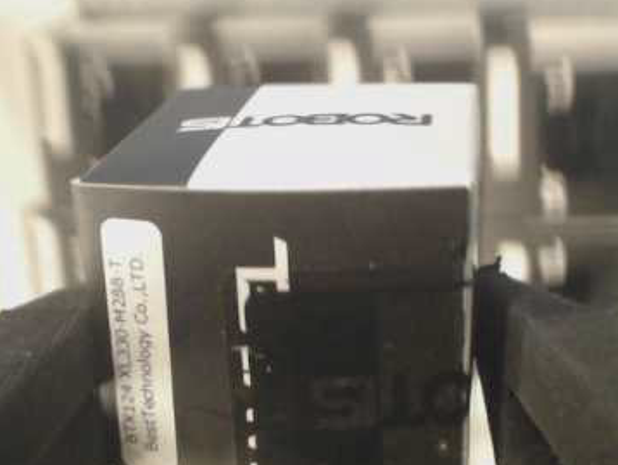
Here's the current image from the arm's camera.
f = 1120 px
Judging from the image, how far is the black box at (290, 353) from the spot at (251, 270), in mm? ~10 mm
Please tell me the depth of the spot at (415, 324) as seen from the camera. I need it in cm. ~11.8 cm
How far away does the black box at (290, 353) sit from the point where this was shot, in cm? ~12.1 cm
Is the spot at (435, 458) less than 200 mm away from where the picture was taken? yes
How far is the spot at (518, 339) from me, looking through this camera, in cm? ~13.3 cm
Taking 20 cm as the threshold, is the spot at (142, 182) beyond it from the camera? no
